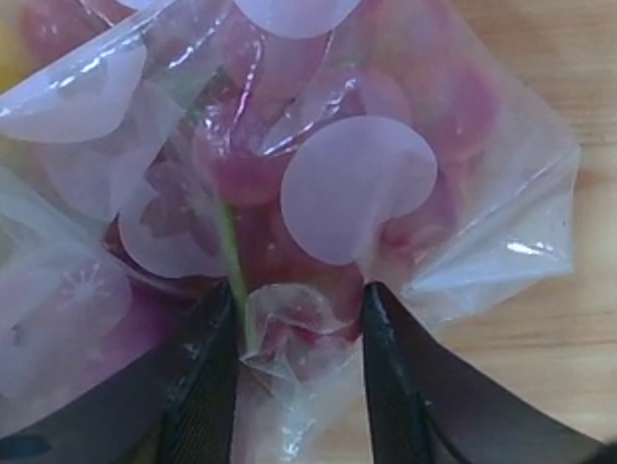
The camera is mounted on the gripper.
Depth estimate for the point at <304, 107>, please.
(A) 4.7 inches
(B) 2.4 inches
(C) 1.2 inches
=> A
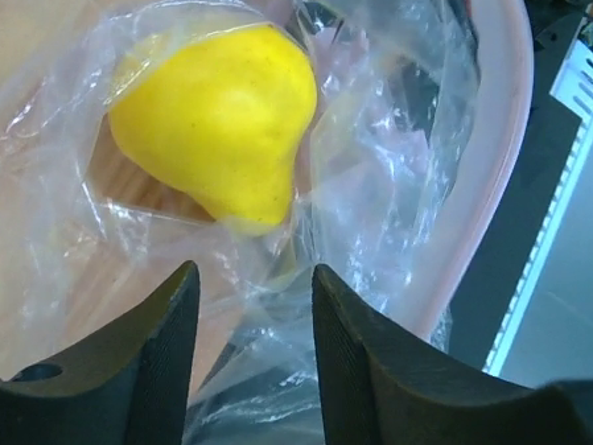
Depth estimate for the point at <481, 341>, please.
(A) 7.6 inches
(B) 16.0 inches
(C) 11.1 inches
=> C
